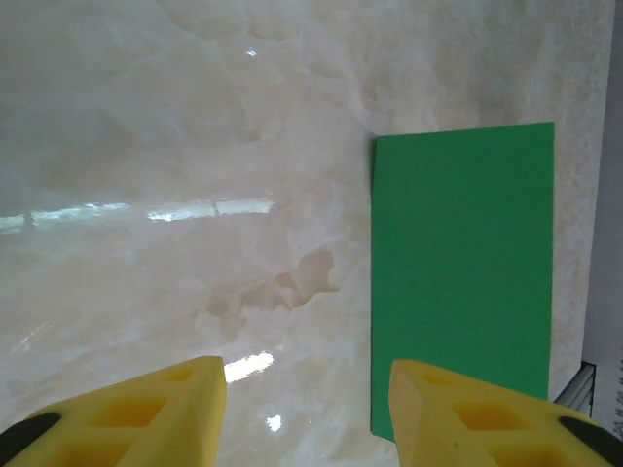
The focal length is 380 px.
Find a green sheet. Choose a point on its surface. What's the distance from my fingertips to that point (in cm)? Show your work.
Where the fingertips would meet: at (308, 376), depth ≈ 9.4 cm
Green sheet: at (463, 198), depth ≈ 19.2 cm
Forward = object depth - fingertip depth = 19.2 - 9.4 = 9.8 cm
Right of the fingertips ≈ 7.9 cm
Down from the fingertips ≈ -5.3 cm
Total distance = sqrt(forward^2 + right^2 + down^2) = sqrt(9.8^2 + 7.9^2 + (-5.3)^2) = 13.7 cm
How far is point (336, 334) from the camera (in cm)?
22.0
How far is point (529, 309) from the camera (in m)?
0.179
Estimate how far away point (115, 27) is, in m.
0.129
